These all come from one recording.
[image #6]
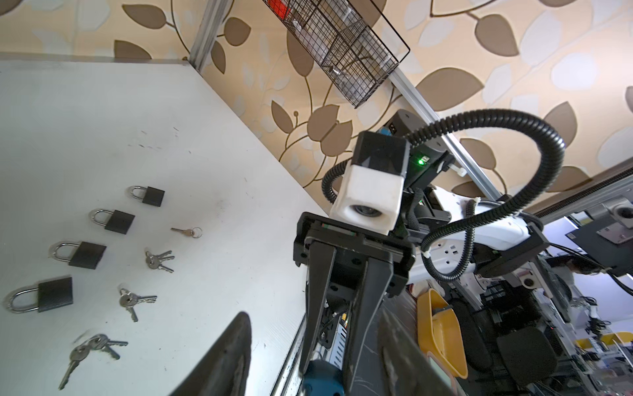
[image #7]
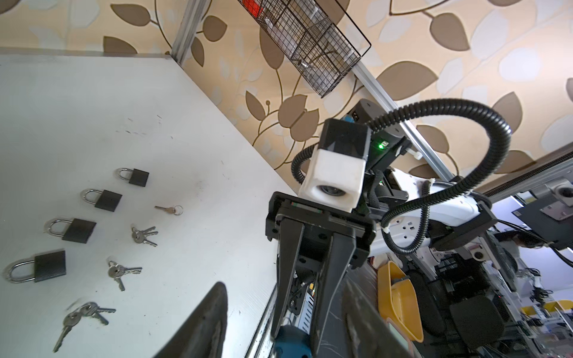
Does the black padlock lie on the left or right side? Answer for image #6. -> left
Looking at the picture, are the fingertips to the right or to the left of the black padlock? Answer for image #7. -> right
